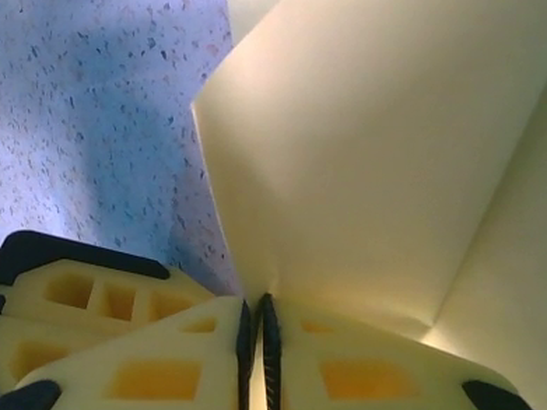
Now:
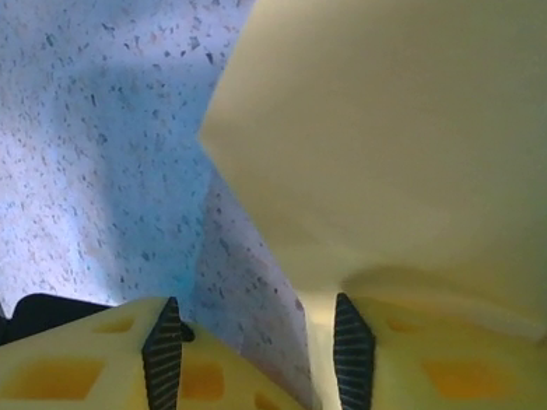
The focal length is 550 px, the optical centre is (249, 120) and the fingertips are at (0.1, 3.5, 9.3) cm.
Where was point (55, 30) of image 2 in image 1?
[39, 41]
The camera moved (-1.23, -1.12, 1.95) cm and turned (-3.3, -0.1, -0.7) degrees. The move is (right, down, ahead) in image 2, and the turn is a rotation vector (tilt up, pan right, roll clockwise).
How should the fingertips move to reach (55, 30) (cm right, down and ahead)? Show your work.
In image 1: (39, 41)
Lens distortion: small
Without the rotation = (39, 41) rotated by (3.3, 0.1, 0.7) degrees = (39, 6)
Disparity in y = 6 - 30 = -24 px
Pixels from centre = 6 - 120 = -114 px
Depth = (focal length × move down - pixels from centre × move ahead) / disparity = (550 × (-1.12) - (-114) × 1.95) / (-24) = (-616 - (-222.3)) / (-24) = -393.7 / (-24) = 16.4 cm
Right of the camera = (x - centre x) × depth / focal length = (55 - 249) × 16.4 / 550 = -5.8 cm
Down from the camera = (y - centre y) × depth / focal length = (30 - 120) × 16.4 / 550 = -2.7 cm
Offset = (right, down, depth) - fingertips = (-5.8, -2.7, 16.4) - (0.1, 3.5, 9.3) = (-5.9, -6.2, 7.1) cm
Would closing now pinch that exact spot? no
